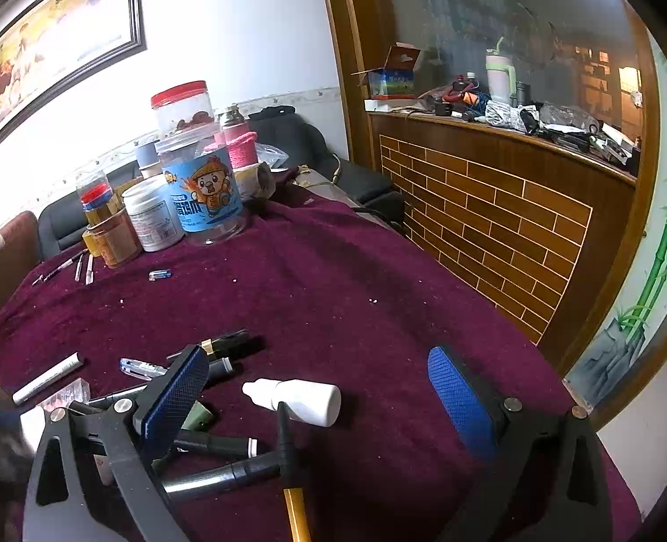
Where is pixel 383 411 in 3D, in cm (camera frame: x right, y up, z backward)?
(3.2, -8.8, -15.4)

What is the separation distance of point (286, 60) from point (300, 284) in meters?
1.615

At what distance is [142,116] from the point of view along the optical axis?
1.079 metres

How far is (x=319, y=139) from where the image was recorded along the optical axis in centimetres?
140.0

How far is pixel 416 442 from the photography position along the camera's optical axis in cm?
13.3

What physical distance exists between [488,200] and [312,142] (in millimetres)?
1016

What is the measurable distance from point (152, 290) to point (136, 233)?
0.140 meters

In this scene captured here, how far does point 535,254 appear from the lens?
582 millimetres

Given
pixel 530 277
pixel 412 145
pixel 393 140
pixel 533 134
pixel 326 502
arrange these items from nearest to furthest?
1. pixel 326 502
2. pixel 533 134
3. pixel 530 277
4. pixel 412 145
5. pixel 393 140

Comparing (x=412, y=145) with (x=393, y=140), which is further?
(x=393, y=140)

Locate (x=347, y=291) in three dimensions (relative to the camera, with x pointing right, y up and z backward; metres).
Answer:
(0.013, -0.018, -0.248)

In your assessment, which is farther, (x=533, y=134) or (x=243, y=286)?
(x=533, y=134)

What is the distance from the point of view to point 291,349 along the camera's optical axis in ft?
0.663

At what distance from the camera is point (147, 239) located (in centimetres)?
34.8

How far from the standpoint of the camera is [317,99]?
57.20 inches

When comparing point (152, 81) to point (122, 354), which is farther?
point (152, 81)

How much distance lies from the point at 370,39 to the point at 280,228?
4.000 feet

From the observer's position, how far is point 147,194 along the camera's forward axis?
318mm

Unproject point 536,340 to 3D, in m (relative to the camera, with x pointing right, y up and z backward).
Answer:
(0.611, -0.205, -0.631)

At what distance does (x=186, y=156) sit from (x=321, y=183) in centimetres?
26.1

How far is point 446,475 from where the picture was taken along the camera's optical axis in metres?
0.112

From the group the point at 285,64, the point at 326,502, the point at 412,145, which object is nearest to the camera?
the point at 326,502

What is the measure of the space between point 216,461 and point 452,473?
0.141m
